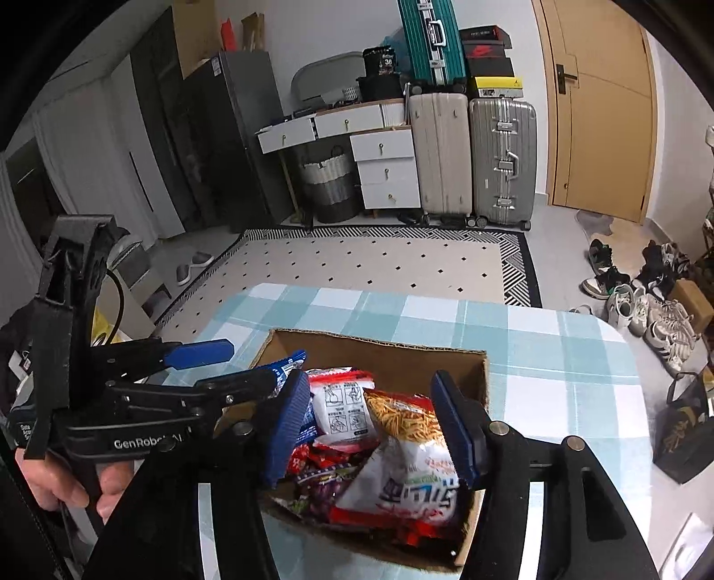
Give me the range from the camera to the box at (379,348). [centimetres] Answer in JSON. Answer: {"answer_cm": 21.8}
Where along the depth axis is the spot at (603,318), counting from the camera in centimetres? Answer in JSON. Answer: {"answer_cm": 78.2}
How far is the spot at (302,211) from the spot at (397,479) in centimetres? Answer in JSON. Answer: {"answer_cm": 201.9}
